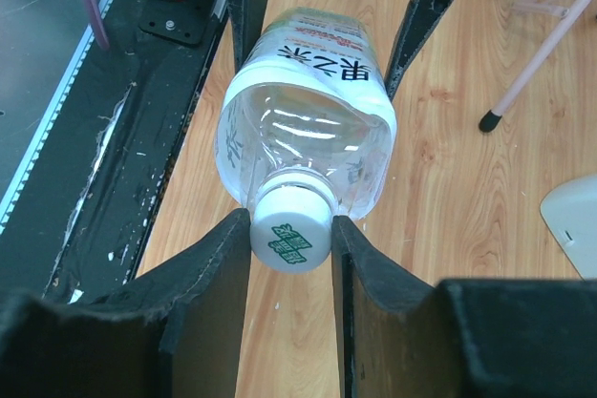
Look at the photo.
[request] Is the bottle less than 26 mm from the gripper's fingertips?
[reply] no
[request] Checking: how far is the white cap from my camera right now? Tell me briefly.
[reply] I'd estimate 137 mm.
